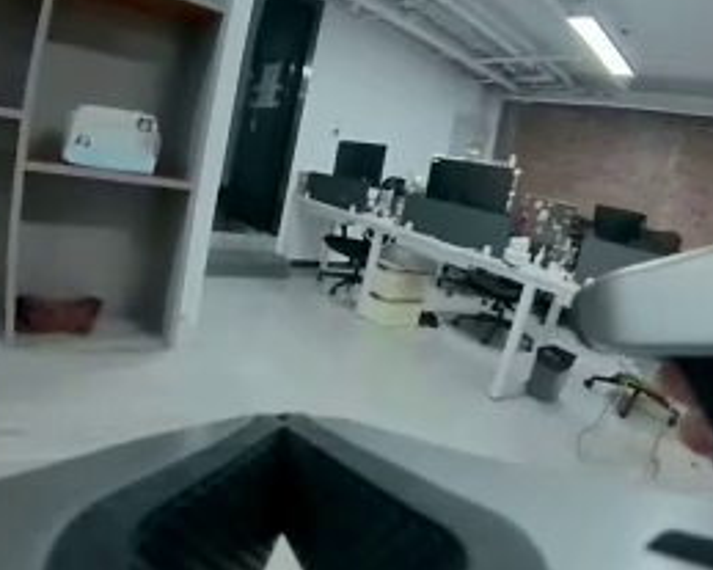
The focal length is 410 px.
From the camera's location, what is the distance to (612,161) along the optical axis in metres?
4.456

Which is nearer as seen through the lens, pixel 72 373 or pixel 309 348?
pixel 72 373

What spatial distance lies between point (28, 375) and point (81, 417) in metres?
0.107

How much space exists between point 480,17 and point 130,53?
148.07 inches

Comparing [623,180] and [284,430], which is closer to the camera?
[284,430]

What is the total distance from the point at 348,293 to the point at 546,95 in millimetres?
3537

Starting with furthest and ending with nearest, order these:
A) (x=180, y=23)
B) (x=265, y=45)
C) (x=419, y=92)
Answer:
(x=419, y=92)
(x=265, y=45)
(x=180, y=23)

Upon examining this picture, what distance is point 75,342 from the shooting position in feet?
1.768

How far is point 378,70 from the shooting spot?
3.945 m

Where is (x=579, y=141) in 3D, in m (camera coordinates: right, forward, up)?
(2.725, 4.655, 1.625)

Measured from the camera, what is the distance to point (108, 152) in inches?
19.02

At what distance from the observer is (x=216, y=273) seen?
10.952 feet

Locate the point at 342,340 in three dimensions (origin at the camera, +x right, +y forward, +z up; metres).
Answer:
(-0.083, 2.694, -0.355)

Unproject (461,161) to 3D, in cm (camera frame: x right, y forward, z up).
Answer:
(68.1, 258.0, 77.0)

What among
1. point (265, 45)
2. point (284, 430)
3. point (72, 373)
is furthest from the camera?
point (265, 45)

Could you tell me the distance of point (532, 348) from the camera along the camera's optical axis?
3.409 meters

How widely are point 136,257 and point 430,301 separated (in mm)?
3531

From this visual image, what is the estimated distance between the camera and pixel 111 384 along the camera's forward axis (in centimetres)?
48.8

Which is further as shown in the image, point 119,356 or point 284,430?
point 119,356

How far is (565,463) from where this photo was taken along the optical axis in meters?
1.881

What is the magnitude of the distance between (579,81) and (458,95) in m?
1.477

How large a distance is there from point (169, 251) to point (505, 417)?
2066 millimetres

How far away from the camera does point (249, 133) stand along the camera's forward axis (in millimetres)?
3919
